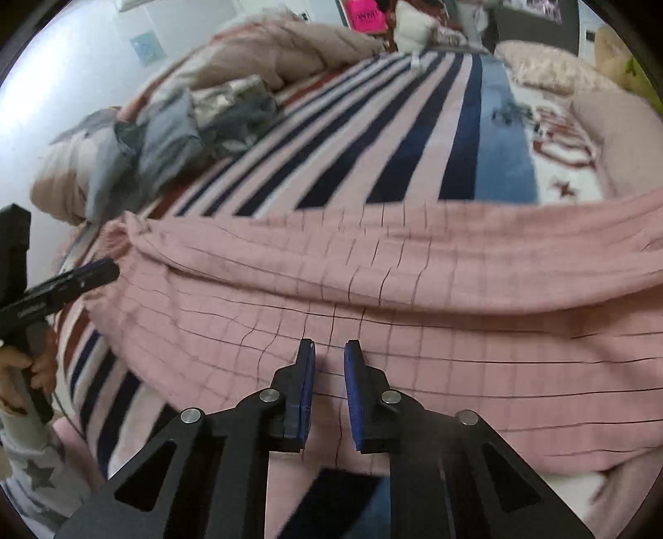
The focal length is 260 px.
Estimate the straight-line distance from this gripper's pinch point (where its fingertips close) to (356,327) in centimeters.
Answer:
2.3

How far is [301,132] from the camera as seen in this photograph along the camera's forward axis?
36.4 centimetres

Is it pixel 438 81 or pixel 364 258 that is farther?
pixel 438 81

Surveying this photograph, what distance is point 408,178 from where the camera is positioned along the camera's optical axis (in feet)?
0.730

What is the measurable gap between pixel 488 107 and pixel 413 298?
15.44 inches

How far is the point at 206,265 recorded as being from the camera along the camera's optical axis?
0.620 feet

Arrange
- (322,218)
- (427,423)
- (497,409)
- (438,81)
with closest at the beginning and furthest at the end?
(427,423) → (497,409) → (322,218) → (438,81)

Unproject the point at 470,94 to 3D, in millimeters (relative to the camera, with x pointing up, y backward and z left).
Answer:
(349, -319, -269)

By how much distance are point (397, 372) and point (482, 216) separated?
0.433 ft

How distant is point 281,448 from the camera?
0.064 metres

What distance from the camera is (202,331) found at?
0.542 feet

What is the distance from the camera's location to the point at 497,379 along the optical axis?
0.103m

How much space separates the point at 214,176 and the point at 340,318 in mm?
340

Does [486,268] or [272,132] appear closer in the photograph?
[486,268]

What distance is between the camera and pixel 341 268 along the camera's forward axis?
0.152 m

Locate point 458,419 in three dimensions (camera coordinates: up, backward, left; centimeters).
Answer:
(-4.1, -6.1, -4.0)

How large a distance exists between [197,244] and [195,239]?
0.042ft

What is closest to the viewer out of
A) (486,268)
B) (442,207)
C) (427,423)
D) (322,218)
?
(427,423)

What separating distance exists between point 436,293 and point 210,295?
15.9cm

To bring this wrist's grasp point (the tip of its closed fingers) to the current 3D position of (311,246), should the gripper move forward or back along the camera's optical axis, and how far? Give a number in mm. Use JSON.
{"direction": "forward", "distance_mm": 51}

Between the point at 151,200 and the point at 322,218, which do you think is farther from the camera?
the point at 151,200

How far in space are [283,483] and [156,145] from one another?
515 mm

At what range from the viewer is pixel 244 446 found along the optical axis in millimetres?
54

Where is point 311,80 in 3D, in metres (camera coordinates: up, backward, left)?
(0.630, -0.613, 0.045)

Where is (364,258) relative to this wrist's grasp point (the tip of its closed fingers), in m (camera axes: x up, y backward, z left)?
(0.052, -0.033, -0.024)

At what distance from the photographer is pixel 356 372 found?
0.095 metres

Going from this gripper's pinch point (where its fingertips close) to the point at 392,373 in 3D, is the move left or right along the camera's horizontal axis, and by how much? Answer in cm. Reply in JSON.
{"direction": "right", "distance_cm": 3.3}
